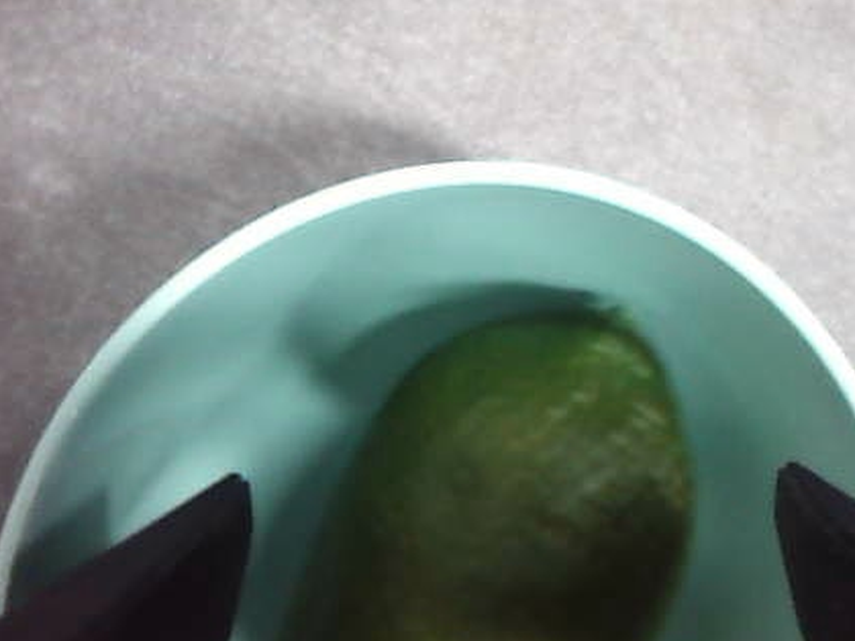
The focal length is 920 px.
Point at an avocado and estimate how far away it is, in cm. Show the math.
Position in the image: (503, 539)
Edges: (338, 508), (668, 601)
Size in the image = √((668 - 338)² + (601 - 508)²) = 343 px
Actual size ≈ 5.0 cm
Distance from the camera = focal length · actual size / size in the image = 920 · 5.0 / 343 = 13.4 cm
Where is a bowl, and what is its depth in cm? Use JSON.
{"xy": [256, 331], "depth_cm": 14.4}
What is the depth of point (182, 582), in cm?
10.1
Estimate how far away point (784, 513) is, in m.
0.118
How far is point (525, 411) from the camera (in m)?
0.131
